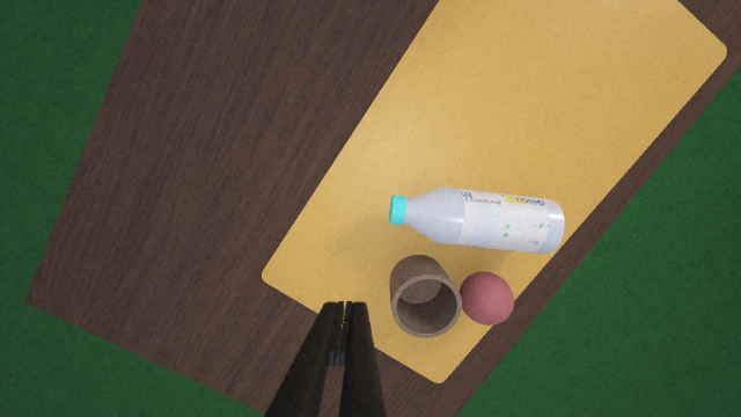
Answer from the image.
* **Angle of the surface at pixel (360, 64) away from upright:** 90 degrees
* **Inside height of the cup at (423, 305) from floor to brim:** 5.4 cm
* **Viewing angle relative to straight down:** 13 degrees
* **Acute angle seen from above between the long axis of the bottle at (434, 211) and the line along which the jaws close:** 7 degrees
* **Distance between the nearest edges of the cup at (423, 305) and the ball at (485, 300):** 0.8 cm
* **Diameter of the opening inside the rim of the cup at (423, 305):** 6.1 cm
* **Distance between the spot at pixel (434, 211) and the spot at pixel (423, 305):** 13.2 cm
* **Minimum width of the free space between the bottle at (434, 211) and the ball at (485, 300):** 3.0 cm
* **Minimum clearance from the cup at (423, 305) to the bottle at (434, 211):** 2.6 cm
